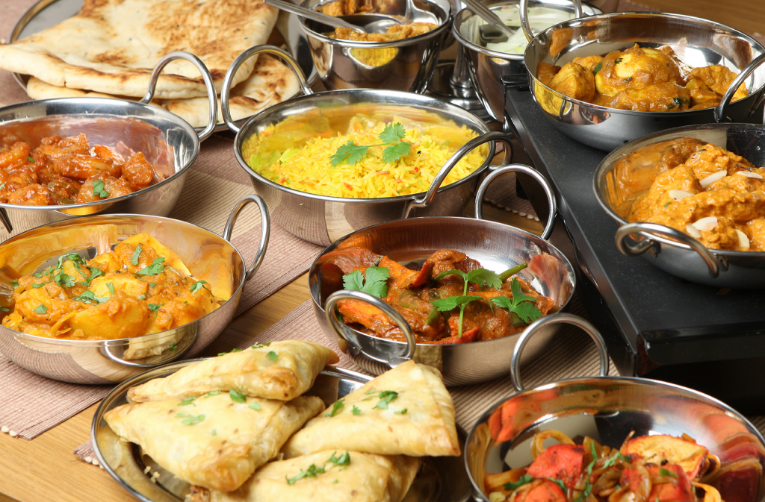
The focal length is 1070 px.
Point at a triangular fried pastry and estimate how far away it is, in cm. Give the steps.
Location: (213, 433)
Endpoints: (118, 435), (323, 406)
Size in pixels = sqrt((323 - 118)^2 + (435 - 406)^2) = 207 px
Real size: about 10.3 cm
Depth = focal length * real size / size in pixels = 1070 * 10.3 / 207 = 53.2 cm
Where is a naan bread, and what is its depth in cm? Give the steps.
Location: (196, 109)
Endpoints: (31, 98), (297, 91)
Size in pixels = sqrt((297 - 31)^2 + (98 - 91)^2) = 266 px
Real size: about 23.1 cm
Depth = focal length * real size / size in pixels = 1070 * 23.1 / 266 = 92.9 cm
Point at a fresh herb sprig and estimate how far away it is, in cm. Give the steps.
Location: (387, 142)
Endpoints: (329, 159), (408, 142)
Size in pixels = sqrt((408 - 329)^2 + (159 - 142)^2) = 81 px
Real size: about 5.8 cm
Depth = focal length * real size / size in pixels = 1070 * 5.8 / 81 = 76.6 cm
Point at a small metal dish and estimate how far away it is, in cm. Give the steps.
Location: (172, 491)
Endpoints: (90, 438), (460, 460)
Size in pixels = sqrt((460 - 90)^2 + (460 - 438)^2) = 371 px
Real size: about 19.3 cm
Depth = focal length * real size / size in pixels = 1070 * 19.3 / 371 = 55.7 cm
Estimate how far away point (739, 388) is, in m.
0.58
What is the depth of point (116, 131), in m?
0.85
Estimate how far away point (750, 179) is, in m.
0.59
